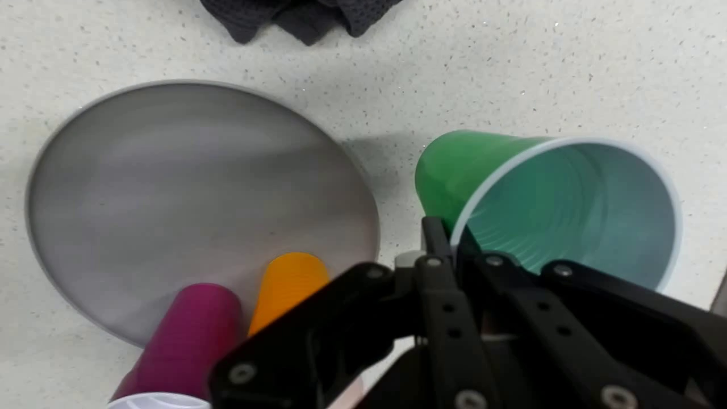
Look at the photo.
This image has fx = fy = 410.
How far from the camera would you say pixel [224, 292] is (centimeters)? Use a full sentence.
Pixel [224, 292] is at a depth of 36cm.
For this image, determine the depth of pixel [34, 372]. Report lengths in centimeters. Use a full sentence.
The range from the camera to pixel [34, 372] is 40cm.
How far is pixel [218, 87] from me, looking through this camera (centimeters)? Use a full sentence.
Looking through the camera, pixel [218, 87] is about 28cm away.
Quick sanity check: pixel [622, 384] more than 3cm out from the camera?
Yes
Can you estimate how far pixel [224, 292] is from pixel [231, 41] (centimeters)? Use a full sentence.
The distance separating pixel [231, 41] and pixel [224, 292] is roughly 21cm.
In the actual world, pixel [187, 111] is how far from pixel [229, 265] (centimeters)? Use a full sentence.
Pixel [229, 265] lies at a distance from pixel [187, 111] of about 14cm.
